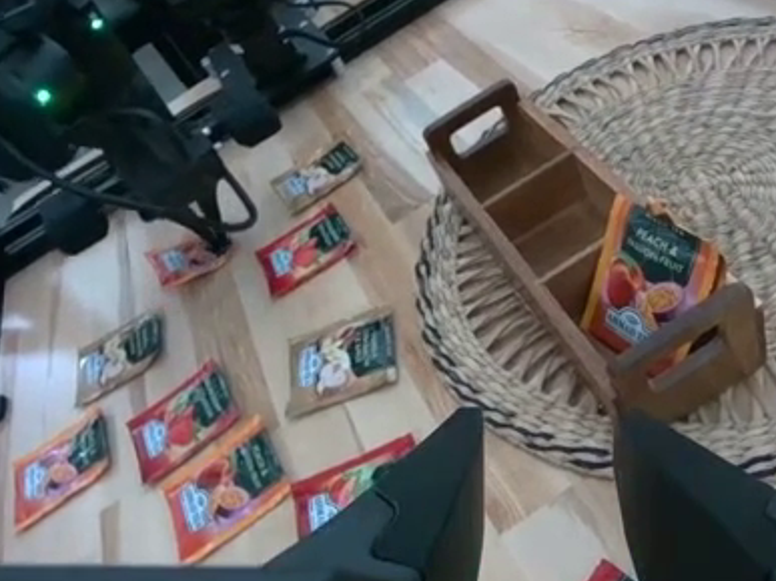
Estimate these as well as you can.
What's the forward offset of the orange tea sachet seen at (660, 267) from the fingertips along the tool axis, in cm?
Along the gripper's pointing direction, the orange tea sachet seen at (660, 267) lies ahead of the fingertips by 19.8 cm.

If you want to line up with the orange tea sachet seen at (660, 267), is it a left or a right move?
The side of the gripper that the orange tea sachet seen at (660, 267) is on is the right.

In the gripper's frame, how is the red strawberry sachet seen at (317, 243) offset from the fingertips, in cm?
The hand-frame displacement from the fingertips to the red strawberry sachet seen at (317, 243) is 14.4 cm to the left, 6.9 cm down and 40.4 cm forward.

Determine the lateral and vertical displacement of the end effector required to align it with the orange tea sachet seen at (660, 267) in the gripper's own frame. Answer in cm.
In gripper coordinates, pointing the fingers straight at the orange tea sachet seen at (660, 267) calls for a shift of 7.0 cm to the right and 2.9 cm down.

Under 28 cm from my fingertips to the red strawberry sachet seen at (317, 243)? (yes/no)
no

